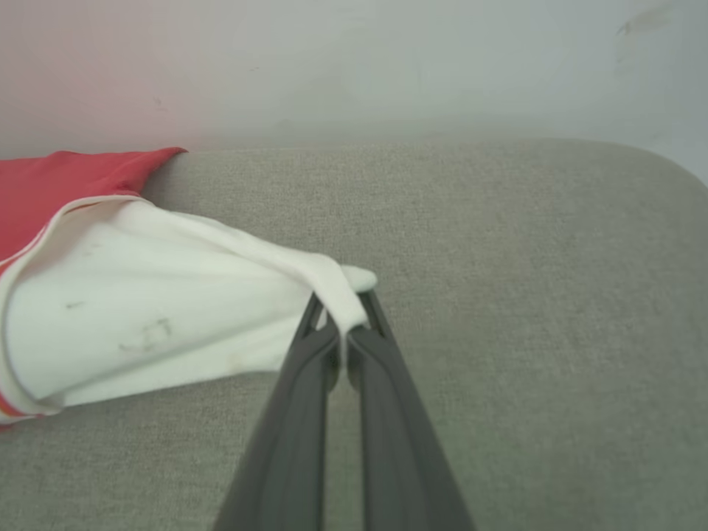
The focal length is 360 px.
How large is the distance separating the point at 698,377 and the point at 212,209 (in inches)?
11.22

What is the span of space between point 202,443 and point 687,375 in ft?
0.783

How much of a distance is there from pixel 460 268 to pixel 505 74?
0.265 m

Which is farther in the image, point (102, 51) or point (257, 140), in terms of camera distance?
point (257, 140)

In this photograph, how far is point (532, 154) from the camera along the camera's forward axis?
27.2cm

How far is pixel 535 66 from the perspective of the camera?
0.355 metres

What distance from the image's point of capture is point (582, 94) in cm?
38.7

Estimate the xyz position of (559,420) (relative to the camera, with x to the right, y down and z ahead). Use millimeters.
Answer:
(94, 71, 166)

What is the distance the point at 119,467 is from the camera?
14.7 centimetres

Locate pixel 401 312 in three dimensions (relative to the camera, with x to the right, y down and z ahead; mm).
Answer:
(25, 24, 190)

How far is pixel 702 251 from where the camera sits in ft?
0.752

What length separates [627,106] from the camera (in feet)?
1.338

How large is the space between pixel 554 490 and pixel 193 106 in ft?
1.361

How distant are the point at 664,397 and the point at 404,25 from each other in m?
0.326

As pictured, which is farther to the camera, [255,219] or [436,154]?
[436,154]

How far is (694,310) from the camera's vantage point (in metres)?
0.203

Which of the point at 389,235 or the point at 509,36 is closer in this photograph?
the point at 389,235

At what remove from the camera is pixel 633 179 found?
263mm

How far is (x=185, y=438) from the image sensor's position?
0.154 m

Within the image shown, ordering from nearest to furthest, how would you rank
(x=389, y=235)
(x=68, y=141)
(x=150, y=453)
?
(x=150, y=453)
(x=389, y=235)
(x=68, y=141)

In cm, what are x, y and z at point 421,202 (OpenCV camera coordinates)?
(4.4, -4.1, 23.4)

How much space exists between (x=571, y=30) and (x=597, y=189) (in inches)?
7.26

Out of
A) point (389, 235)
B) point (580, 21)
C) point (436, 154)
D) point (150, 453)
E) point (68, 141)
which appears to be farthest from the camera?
point (68, 141)
